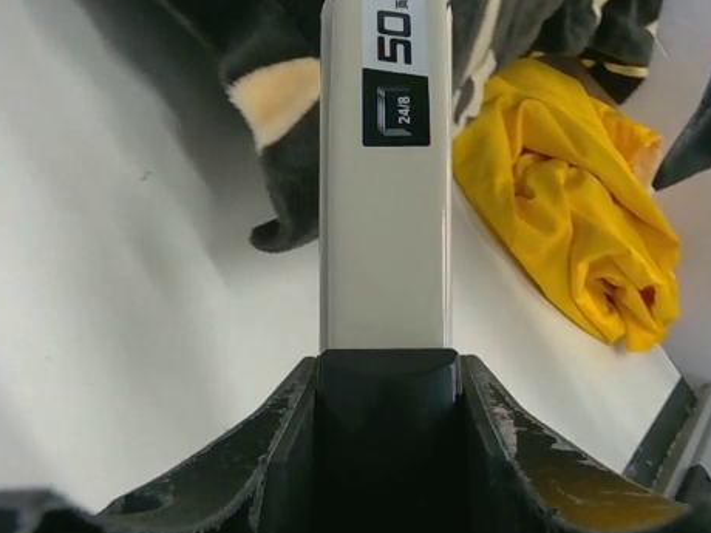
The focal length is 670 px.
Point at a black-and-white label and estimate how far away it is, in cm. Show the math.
Position in the image: (398, 115)
Edges: (364, 58), (427, 57)
Size in the image = sqrt((427 - 364)**2 + (58 - 57)**2) = 63 px
Actual size ~ 1.3 cm
Depth = focal length * actual size / size in the image = 670 * 1.3 / 63 = 13.8 cm
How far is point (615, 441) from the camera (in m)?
0.54
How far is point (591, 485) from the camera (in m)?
0.08
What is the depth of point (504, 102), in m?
0.62
